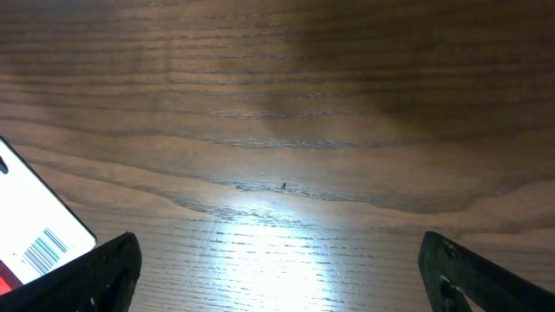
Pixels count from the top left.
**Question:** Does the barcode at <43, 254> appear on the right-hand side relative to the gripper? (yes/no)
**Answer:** no

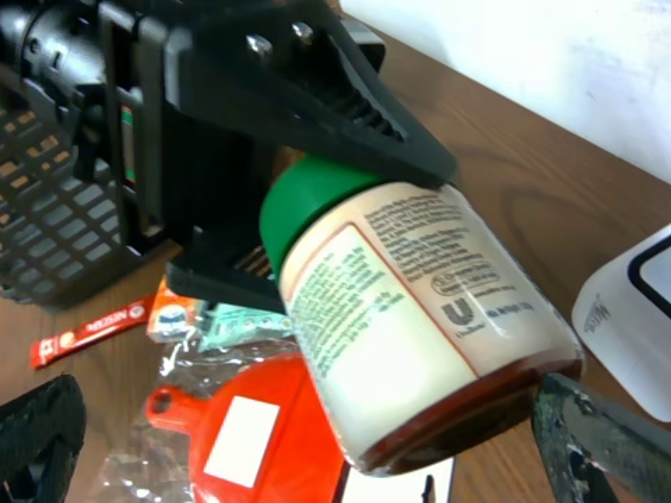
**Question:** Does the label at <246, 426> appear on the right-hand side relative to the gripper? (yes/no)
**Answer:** no

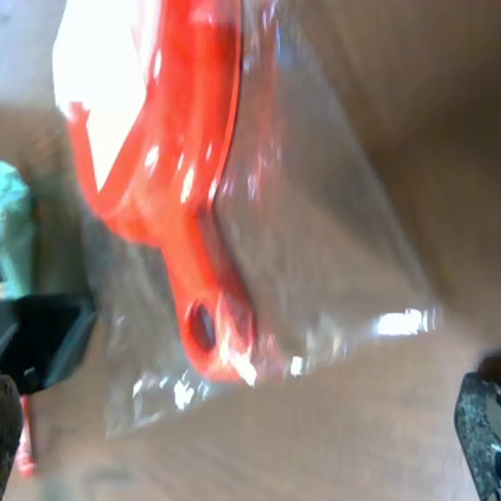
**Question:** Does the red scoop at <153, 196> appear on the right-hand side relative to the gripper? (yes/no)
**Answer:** no

